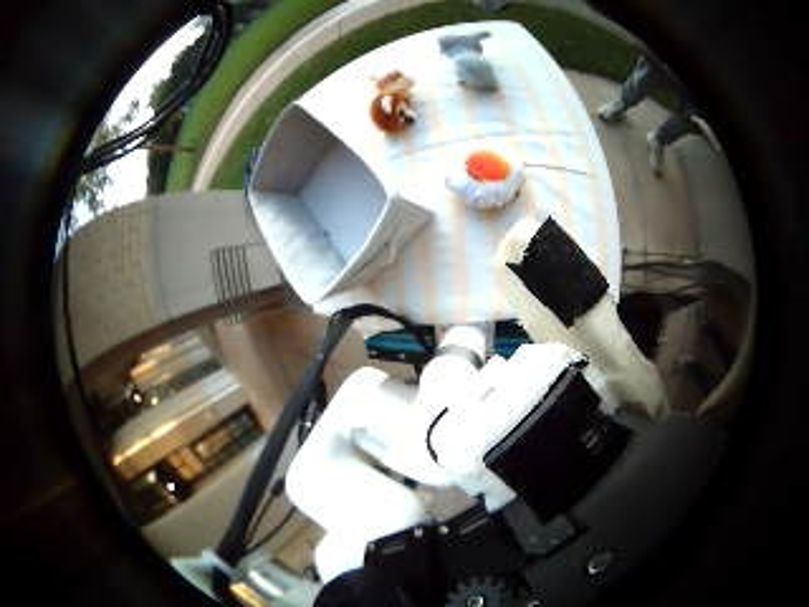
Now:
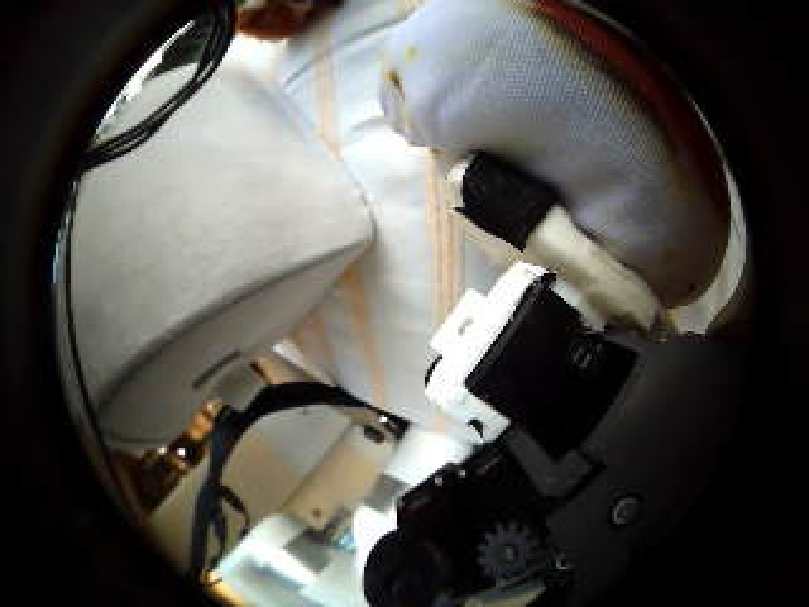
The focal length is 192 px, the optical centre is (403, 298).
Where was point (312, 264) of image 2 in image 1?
[426, 211]
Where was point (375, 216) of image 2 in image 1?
[433, 208]
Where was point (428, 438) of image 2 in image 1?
[458, 328]
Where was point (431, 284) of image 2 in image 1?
[452, 226]
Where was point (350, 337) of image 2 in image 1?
[417, 262]
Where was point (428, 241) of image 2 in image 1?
[450, 213]
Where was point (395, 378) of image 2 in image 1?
[439, 277]
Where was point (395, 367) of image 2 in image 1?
[440, 270]
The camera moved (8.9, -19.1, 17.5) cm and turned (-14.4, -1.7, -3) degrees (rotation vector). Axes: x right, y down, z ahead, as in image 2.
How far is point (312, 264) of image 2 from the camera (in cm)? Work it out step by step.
Match in image 1: (426, 211)
Lens distortion: small
With the camera's turn undone = (426, 211) rotated by (14.4, 1.7, 3) degrees = (443, 145)
Shift in x = 443 - 312 = 131 px
Pixels from centre = 443 - 403 = 40 px
Depth = (focal length * move right - pixels from centre * move ahead) / shift = (192 * 8.9 - 40 * 17.5) / 131 = (1708.8 - 700) / 131 = 1008.8 / 131 = 7.7 cm
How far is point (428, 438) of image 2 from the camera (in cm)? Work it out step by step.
Match in image 1: (458, 328)
Lens distortion: too large to triangulate
Depth: about 19.2 cm
